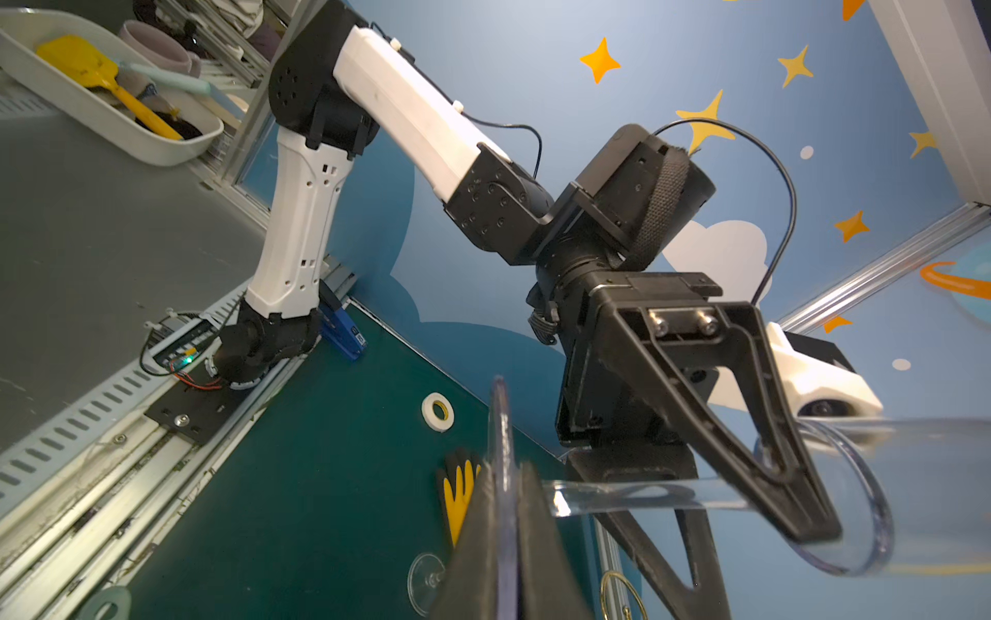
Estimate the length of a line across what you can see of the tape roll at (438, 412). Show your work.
True size ≈ 7.9 cm
Edges: (425, 396), (449, 428)
Size in the image = sqrt((449 - 425)^2 + (428 - 396)^2) = 40 px
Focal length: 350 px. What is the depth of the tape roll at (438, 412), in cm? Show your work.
Depth = focal length * true size / size in the image = 350 * 7.9 / 40 = 69.1 cm
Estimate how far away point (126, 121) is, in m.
0.537
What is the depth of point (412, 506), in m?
0.565
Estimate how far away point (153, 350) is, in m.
0.435
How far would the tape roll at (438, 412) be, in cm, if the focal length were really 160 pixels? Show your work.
Depth = focal length * true size / size in the image = 160 * 7.9 / 40 = 31.6 cm
